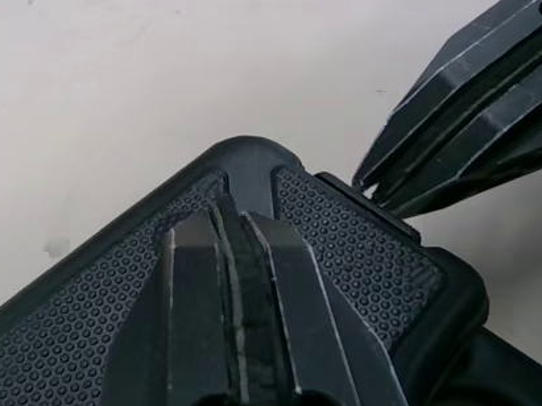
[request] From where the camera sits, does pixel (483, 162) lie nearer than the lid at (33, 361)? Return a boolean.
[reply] false
